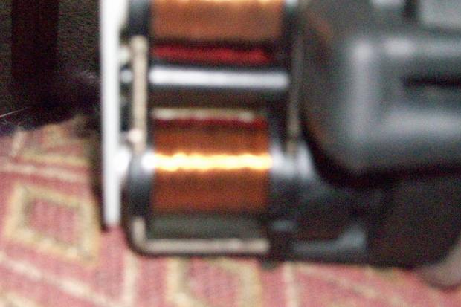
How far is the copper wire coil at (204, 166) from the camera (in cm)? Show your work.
Opposite edges: (153, 160), (271, 160)
Physical size ≈ 2.8 cm
Size in the image = 271 - 153 = 118 px
Focal length ≈ 990 px
Distance = focal length · physical size / size in the image = 990 · 2.8 / 118 = 23.5 cm
